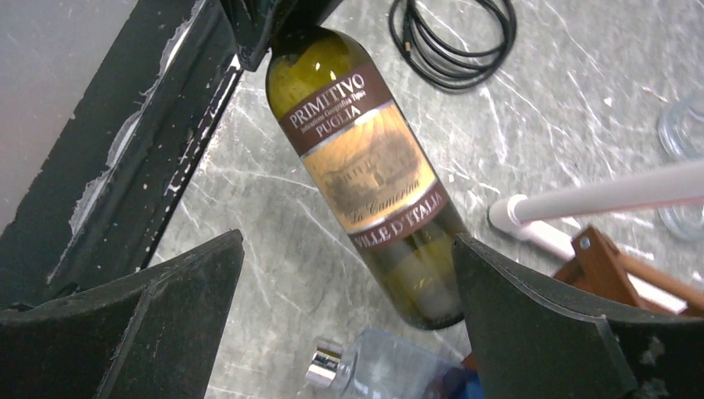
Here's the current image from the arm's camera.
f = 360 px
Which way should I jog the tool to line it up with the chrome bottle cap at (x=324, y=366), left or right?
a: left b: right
a: left
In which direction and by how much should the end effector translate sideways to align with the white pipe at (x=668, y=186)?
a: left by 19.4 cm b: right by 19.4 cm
b: right by 19.4 cm
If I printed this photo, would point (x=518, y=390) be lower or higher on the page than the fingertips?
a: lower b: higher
a: lower
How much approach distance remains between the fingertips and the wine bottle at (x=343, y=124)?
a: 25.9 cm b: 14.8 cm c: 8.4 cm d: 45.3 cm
c: 8.4 cm
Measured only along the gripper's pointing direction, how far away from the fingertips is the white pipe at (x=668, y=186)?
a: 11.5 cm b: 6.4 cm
b: 6.4 cm
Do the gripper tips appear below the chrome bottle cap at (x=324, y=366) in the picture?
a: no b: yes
a: no
